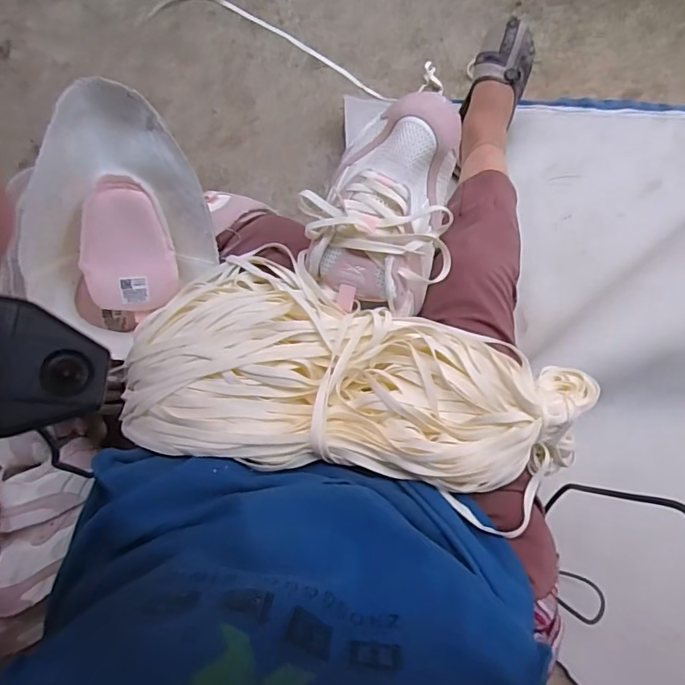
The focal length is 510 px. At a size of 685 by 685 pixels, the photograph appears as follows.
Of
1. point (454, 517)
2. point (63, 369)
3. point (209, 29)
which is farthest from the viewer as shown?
point (209, 29)

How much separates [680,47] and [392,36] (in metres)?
0.51

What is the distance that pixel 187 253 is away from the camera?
497 mm

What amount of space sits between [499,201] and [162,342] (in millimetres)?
431

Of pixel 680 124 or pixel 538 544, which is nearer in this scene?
pixel 538 544

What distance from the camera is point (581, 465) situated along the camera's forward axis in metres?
0.77

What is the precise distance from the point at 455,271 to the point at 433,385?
136mm

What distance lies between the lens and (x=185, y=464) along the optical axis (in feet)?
1.34

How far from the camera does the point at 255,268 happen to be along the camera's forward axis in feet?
1.58

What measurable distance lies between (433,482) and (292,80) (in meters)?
0.81

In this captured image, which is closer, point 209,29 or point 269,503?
point 269,503

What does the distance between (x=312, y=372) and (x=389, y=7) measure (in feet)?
2.75

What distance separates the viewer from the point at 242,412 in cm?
42.2

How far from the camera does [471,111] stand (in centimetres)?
77.2

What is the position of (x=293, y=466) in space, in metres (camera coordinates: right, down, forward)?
(-0.041, 0.105, 0.426)

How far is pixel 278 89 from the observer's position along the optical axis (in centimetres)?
93.0

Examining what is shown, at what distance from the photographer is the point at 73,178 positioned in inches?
16.86

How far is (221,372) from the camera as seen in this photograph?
1.381 feet

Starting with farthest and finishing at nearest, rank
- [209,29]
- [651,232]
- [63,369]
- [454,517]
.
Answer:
[209,29], [651,232], [454,517], [63,369]

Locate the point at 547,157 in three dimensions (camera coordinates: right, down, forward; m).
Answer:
(0.348, -0.315, 0.860)

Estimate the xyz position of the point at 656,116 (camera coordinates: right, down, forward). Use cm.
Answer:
(54.3, -39.0, 87.6)

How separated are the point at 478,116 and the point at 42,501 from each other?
2.685 ft

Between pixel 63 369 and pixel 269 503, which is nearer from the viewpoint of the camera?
pixel 63 369
